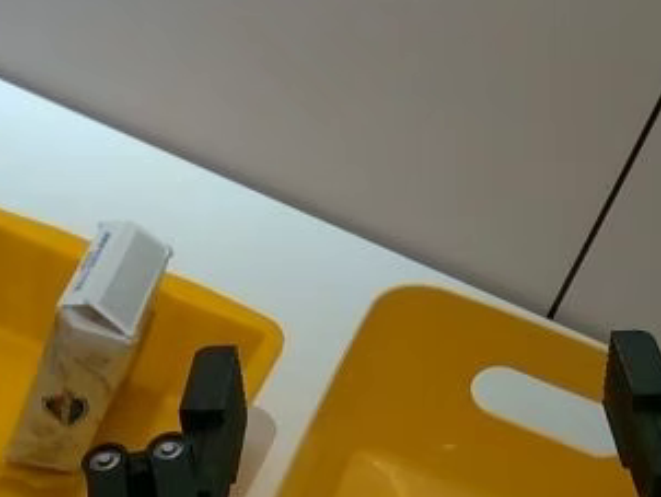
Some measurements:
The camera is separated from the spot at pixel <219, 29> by 22.7 inches.
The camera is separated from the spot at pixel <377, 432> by 17.8 inches.
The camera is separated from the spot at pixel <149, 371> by 17.8 inches.
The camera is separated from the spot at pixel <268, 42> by 22.5 inches.
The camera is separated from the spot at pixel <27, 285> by 17.5 inches.
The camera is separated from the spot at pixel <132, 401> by 17.7 inches.
